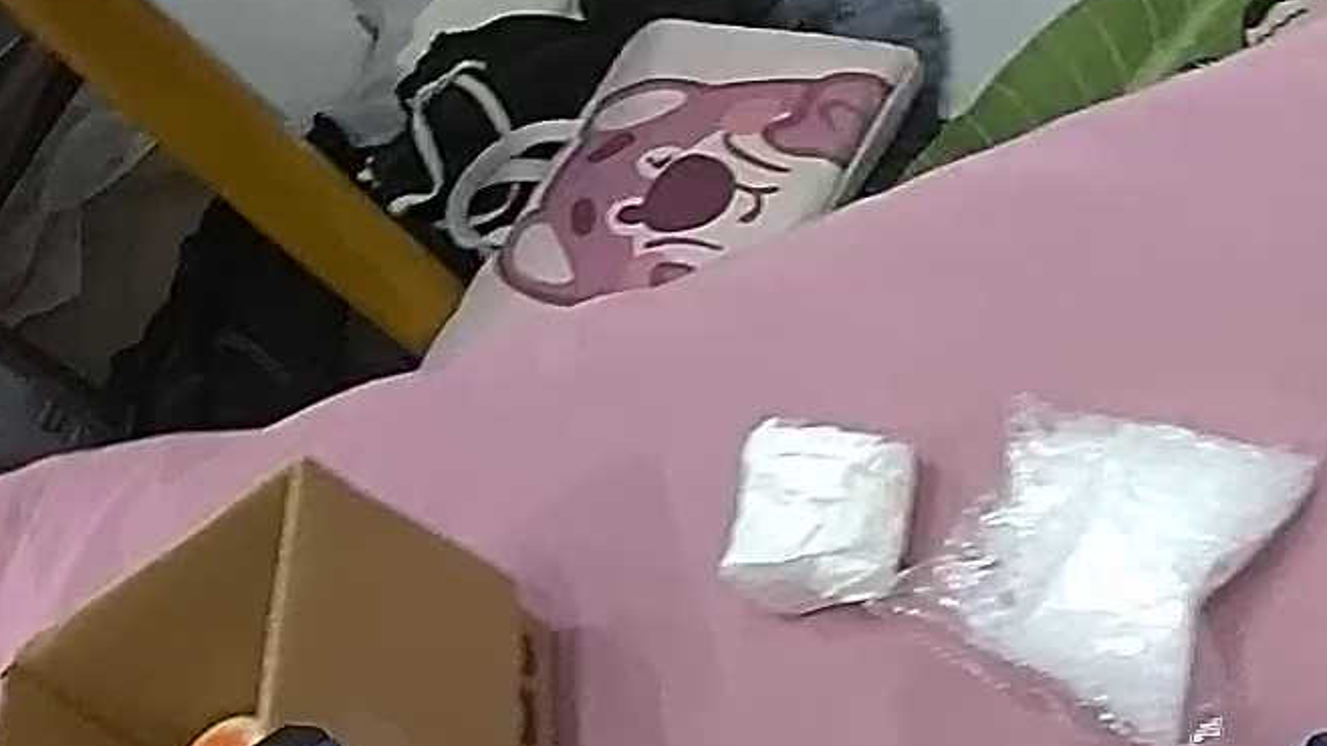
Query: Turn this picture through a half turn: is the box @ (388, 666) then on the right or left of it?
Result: right
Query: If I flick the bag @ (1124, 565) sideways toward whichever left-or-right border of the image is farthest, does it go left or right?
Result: left
